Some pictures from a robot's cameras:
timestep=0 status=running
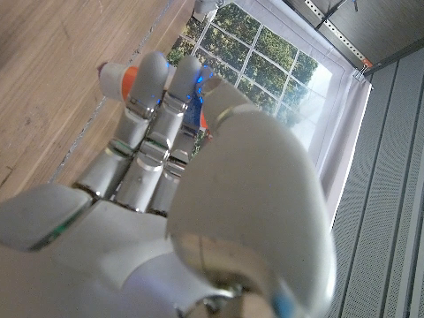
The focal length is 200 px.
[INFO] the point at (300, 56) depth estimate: 90 centimeters
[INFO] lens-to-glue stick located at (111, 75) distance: 13 centimeters
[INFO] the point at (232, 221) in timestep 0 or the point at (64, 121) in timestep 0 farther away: the point at (64, 121) in timestep 0
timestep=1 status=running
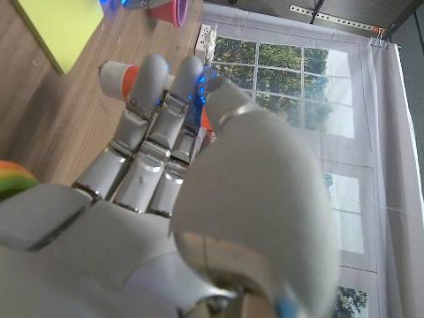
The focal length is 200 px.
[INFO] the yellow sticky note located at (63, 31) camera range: 15 centimeters
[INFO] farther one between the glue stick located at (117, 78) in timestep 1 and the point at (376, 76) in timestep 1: the point at (376, 76) in timestep 1
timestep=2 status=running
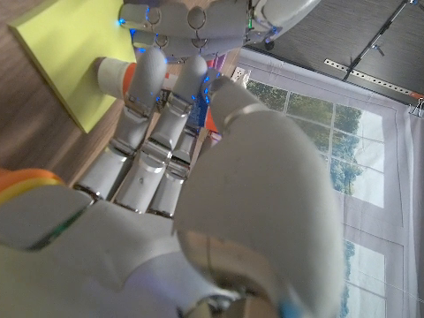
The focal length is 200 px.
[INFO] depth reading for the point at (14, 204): 6 centimeters
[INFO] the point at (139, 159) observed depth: 10 centimeters
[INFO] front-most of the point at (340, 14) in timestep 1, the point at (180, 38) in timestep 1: the point at (180, 38) in timestep 1
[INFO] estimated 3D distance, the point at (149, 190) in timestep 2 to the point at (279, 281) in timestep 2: 7 centimeters
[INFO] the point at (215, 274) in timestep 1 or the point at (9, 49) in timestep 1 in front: the point at (215, 274) in timestep 1
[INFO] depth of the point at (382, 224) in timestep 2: 74 centimeters
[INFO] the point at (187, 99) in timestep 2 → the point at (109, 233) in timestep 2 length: 7 centimeters
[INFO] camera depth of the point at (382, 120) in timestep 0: 157 centimeters
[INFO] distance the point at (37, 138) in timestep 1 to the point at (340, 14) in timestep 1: 224 centimeters
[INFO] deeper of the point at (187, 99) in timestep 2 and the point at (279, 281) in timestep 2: the point at (187, 99) in timestep 2
